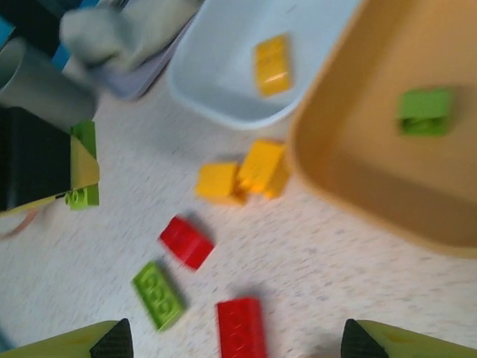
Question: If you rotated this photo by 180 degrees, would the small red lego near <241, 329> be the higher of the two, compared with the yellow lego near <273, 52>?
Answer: yes

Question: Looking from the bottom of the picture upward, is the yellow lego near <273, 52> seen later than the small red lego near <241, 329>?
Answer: yes

